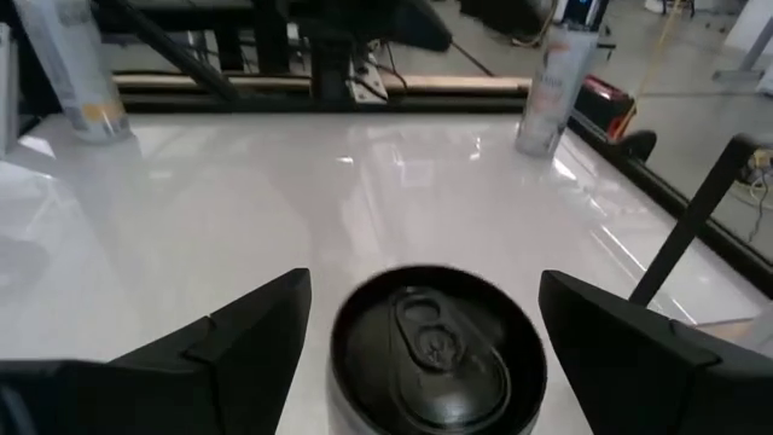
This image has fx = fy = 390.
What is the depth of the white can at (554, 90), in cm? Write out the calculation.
True size ≈ 15.5 cm
Opposite edges: (534, 154), (575, 29)
Size in pixels = √((575 - 534)² + (154 - 29)²) = 132 px
Distance from the camera = focal length · true size / size in pixels = 390 · 15.5 / 132 = 45.8 cm
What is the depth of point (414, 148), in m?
0.521
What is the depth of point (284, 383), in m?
0.088
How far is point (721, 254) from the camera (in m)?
0.396
